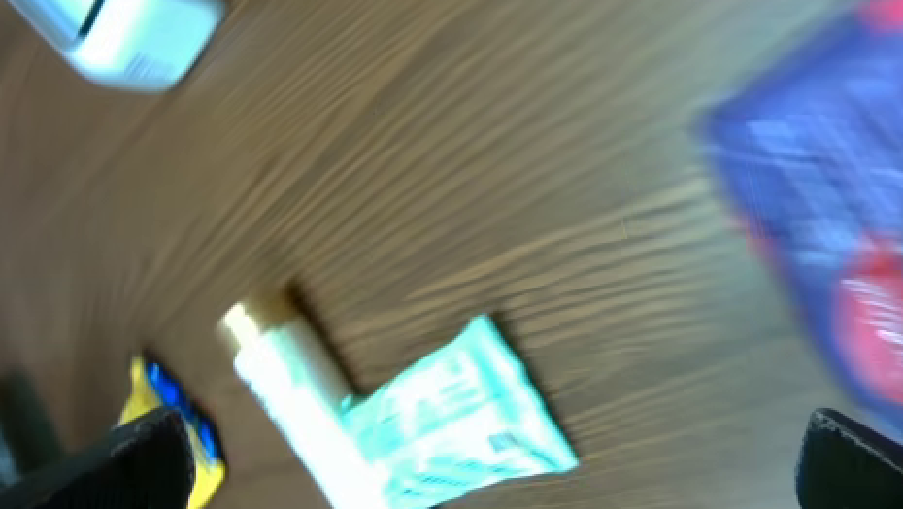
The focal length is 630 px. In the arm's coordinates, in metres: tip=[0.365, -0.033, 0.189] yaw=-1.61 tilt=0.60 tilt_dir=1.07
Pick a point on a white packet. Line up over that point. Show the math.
White packet: pixel (455, 430)
Spot straight below the gripper: (742, 228)
Gap right in the image ~ -0.134 m
Gap up in the image ~ -0.122 m
Image right, in the arm's axes = (cos(yaw), sin(yaw)) = (cos(-1.61), sin(-1.61)) = (-0.039, -0.999)
Image up, in the arm's axes = (-sin(yaw), cos(yaw)) = (0.999, -0.039)
Move = gap right * image right + gap up * image up = -0.134 * (-0.039, -0.999) + (-0.122) * (0.999, -0.039) = (-0.117, 0.139) m
Target = tip + move = (0.365, -0.033) + (-0.117, 0.139) = (0.248, 0.106) m
Distance to move = sqrt((-0.117)**2 + 0.139**2) = 0.182 m
Already lined up (within 0.02 m)? 0.182 >= 0.02, so no
